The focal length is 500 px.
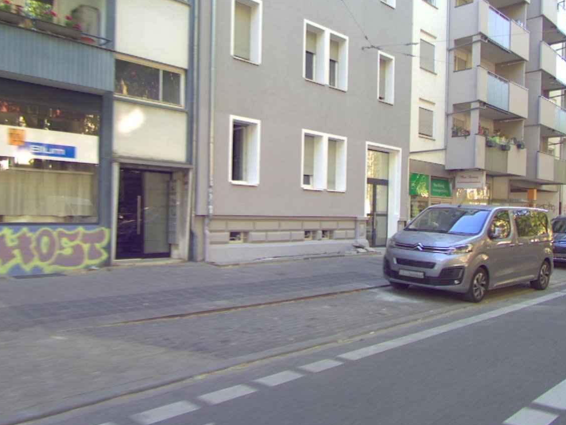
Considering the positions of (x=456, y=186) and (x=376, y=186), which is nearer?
(x=376, y=186)

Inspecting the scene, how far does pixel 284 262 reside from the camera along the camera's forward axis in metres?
13.5

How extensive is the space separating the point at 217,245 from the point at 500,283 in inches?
263

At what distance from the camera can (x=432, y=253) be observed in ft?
32.7

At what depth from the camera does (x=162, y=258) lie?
1216 centimetres

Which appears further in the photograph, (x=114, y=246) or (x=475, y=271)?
(x=114, y=246)

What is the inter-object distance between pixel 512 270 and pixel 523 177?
2121 centimetres

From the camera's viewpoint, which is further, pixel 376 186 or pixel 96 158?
pixel 376 186

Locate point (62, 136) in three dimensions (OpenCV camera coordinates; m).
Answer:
(-4.73, -1.57, 10.21)

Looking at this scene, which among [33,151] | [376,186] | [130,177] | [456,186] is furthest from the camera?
[456,186]

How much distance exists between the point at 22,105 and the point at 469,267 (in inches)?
384

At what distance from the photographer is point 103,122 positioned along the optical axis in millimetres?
10851

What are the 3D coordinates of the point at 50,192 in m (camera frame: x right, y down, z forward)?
(-5.08, -0.42, 10.38)

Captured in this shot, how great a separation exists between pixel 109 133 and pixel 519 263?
932 cm

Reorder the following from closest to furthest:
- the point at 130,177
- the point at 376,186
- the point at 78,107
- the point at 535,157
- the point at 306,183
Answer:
the point at 78,107 < the point at 130,177 < the point at 306,183 < the point at 376,186 < the point at 535,157

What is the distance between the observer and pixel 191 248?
41.7 feet

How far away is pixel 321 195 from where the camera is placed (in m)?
16.4

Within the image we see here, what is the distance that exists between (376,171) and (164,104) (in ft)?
35.8

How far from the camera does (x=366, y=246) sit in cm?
1720

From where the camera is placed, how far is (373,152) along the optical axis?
68.4 feet

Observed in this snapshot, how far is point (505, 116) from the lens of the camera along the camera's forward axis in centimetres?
2672

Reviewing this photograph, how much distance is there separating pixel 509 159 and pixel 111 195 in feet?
64.5

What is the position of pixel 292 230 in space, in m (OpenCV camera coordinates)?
(0.26, 0.53, 15.53)
